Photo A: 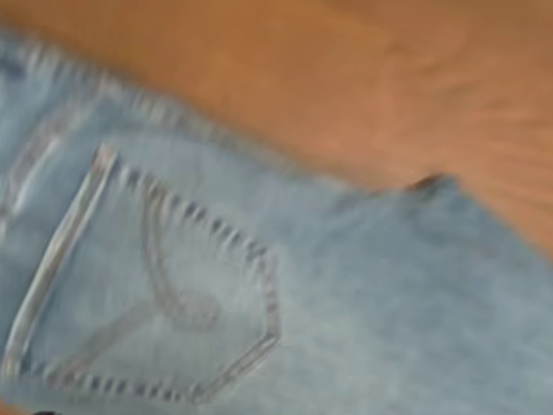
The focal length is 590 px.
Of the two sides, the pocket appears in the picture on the left.
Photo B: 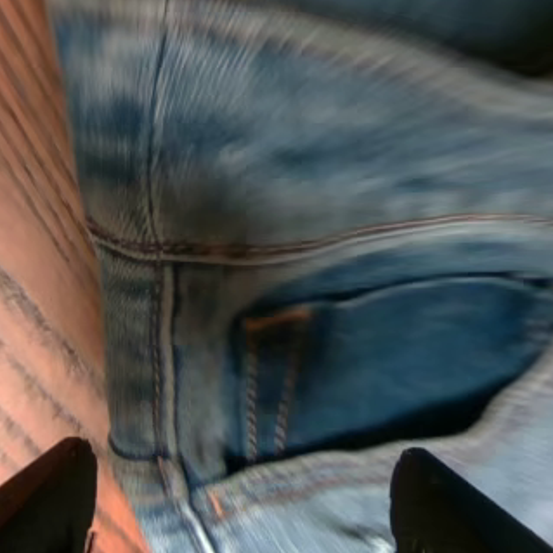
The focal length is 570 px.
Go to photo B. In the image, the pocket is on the right.
